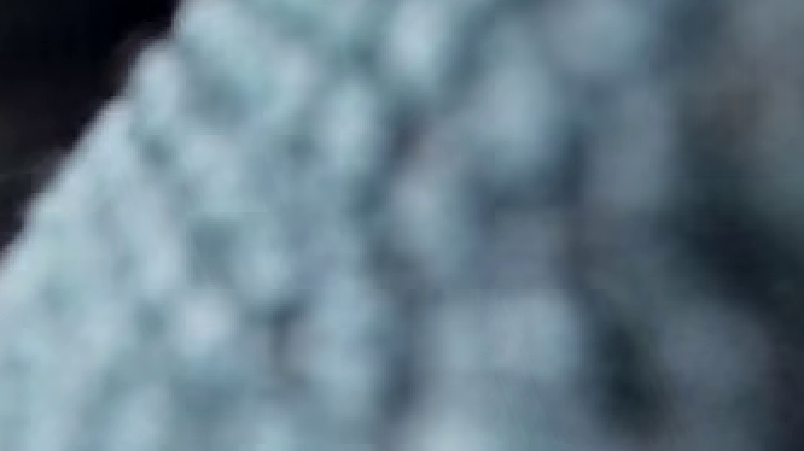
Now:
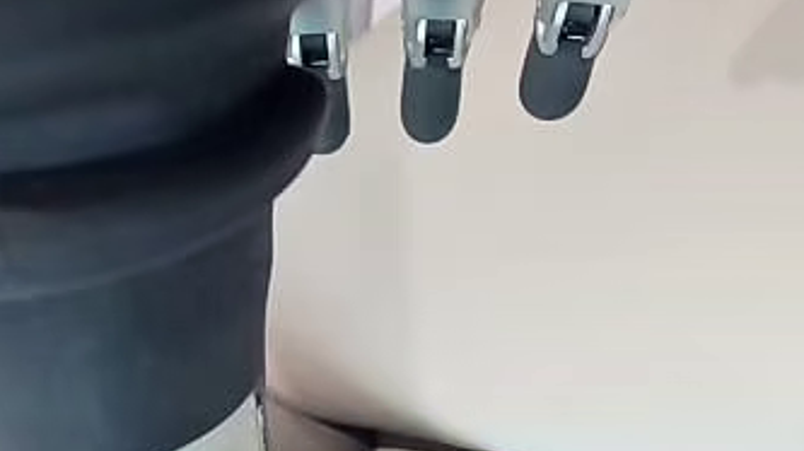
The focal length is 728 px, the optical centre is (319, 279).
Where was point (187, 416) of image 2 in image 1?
on the gripper
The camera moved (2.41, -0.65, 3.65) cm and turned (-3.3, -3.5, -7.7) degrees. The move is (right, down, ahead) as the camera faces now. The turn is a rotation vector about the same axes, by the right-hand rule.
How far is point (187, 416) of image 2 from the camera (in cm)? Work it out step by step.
Same point in image 1: it moves with the camera, so can't triangulate
Depth ~ 6.3 cm
